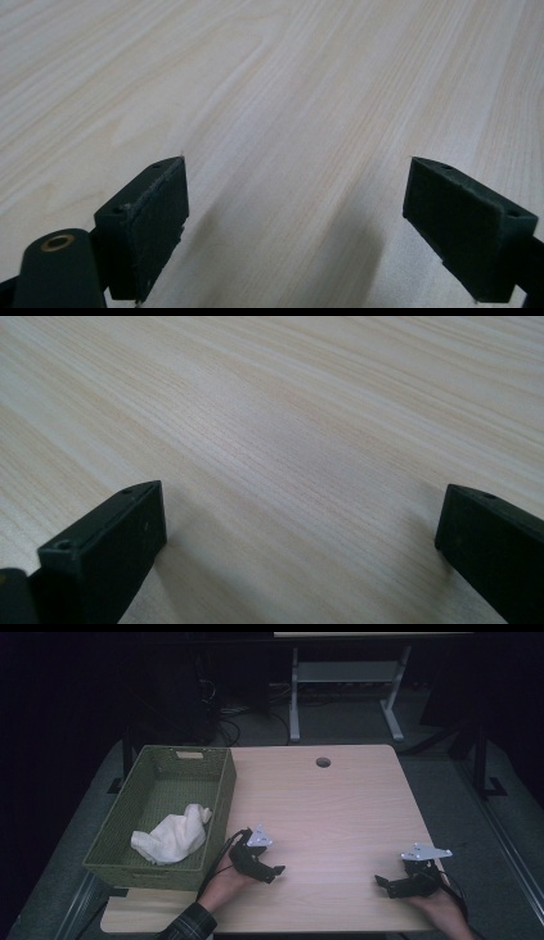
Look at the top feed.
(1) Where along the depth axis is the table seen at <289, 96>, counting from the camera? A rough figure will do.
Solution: approximately 14 cm
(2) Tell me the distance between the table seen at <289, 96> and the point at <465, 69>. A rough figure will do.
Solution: approximately 10 cm
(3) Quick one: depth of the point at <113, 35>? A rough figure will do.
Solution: approximately 16 cm
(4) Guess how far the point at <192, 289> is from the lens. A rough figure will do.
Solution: approximately 10 cm
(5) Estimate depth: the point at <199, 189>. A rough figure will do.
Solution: approximately 12 cm
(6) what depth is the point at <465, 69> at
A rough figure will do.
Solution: approximately 15 cm
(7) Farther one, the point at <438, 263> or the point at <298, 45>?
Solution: the point at <298, 45>
